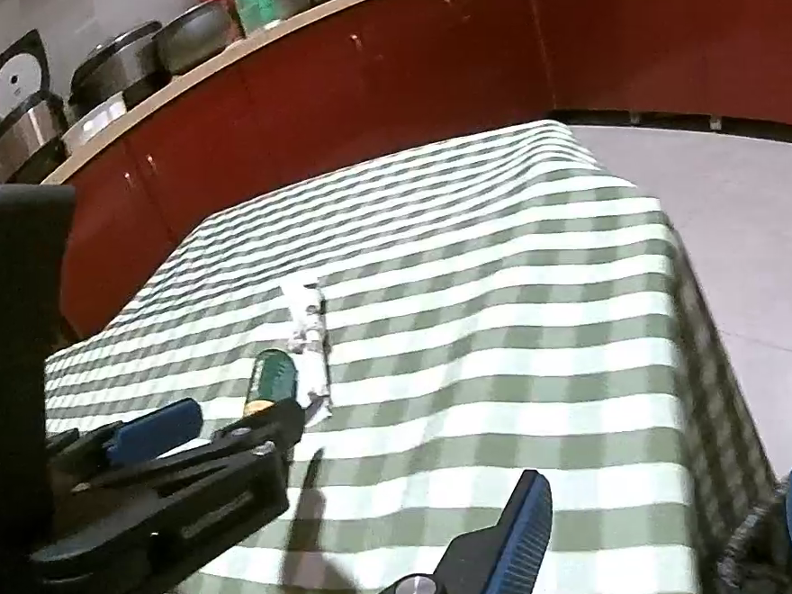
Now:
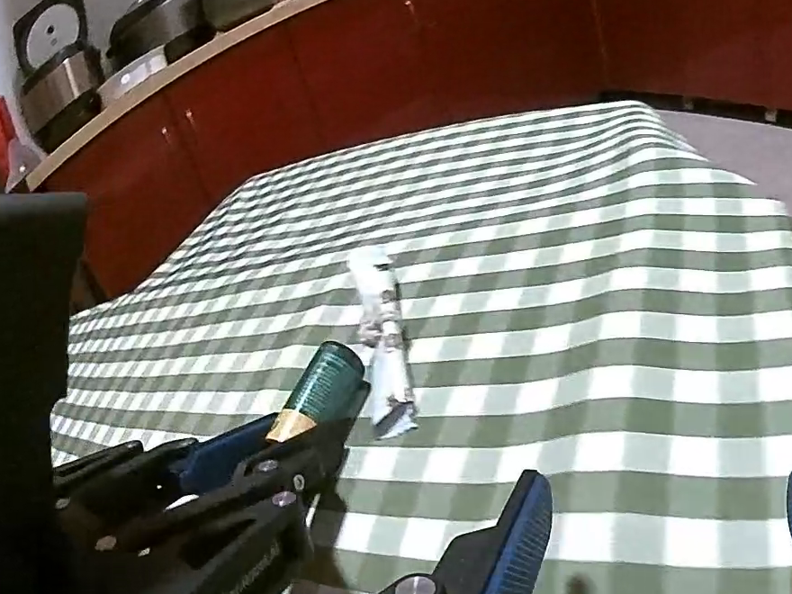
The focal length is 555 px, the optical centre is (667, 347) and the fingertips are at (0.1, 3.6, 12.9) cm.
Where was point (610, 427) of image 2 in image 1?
[476, 398]
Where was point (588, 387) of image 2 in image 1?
[465, 369]
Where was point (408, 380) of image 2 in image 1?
[326, 378]
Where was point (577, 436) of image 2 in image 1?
[451, 409]
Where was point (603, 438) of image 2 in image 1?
[469, 409]
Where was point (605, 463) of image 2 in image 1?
[472, 430]
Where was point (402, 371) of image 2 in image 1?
[322, 371]
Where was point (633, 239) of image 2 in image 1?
[518, 244]
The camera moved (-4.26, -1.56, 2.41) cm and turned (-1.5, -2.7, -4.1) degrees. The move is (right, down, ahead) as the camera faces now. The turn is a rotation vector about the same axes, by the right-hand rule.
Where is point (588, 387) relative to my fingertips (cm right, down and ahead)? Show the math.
Match in image 1: (465, 369)
Lens distortion: too large to triangulate
Depth ≈ 18.4 cm
Right of the camera = (x − centre x) × depth / focal length = (588 − 667) × 18.4 / 555 = -2.6 cm
Down from the camera = (y − centre y) × depth / focal length = (387 − 347) × 18.4 / 555 = 1.3 cm
Offset = (right, down, depth) − fingertips = (-2.6, 1.3, 18.4) − (0.1, 3.6, 12.9) = (-2.7, -2.3, 5.5) cm
Is that point where the fingertips would close? no
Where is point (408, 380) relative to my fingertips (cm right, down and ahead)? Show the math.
Match in image 1: (326, 378)
Lens distortion: too large to triangulate
Depth ≈ 19.8 cm
Right of the camera ≈ -10.1 cm
Down from the camera ≈ 1.3 cm
Offset = (right, down, depth) − fingertips = (-10.1, 1.3, 19.8) − (0.1, 3.6, 12.9) = (-10.2, -2.3, 6.9) cm
Is that point where the fingertips would close? no
